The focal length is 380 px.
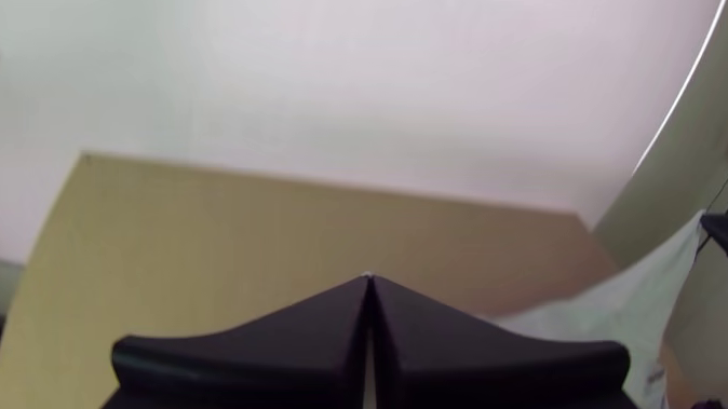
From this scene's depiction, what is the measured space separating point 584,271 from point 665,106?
594 mm

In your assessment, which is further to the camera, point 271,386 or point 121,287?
point 121,287

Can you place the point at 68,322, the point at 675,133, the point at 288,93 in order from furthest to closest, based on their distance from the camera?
the point at 675,133
the point at 288,93
the point at 68,322

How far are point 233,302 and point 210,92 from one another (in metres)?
0.333

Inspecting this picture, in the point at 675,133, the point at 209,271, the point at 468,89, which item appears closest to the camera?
the point at 209,271

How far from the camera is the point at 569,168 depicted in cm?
88.0

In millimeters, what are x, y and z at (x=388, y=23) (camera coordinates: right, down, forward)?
(38, -287, 542)

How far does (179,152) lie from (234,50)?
21.3 cm

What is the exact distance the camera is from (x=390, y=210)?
0.696m

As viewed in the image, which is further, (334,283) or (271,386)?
(334,283)

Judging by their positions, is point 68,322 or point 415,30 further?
point 415,30

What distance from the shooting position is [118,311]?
368 mm

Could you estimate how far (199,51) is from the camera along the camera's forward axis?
499 mm

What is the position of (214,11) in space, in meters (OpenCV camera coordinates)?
(-0.222, -0.282, 0.464)

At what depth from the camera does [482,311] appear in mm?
571

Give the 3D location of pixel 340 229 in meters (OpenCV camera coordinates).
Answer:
(-0.038, 0.041, 0.617)

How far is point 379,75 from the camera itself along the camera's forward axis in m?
0.602

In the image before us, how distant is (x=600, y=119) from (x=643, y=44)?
23.2 centimetres

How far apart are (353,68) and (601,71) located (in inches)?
22.55

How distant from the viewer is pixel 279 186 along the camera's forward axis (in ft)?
2.120

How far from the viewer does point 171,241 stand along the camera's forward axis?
476 millimetres

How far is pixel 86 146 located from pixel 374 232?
552 millimetres

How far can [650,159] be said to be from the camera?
0.984 m
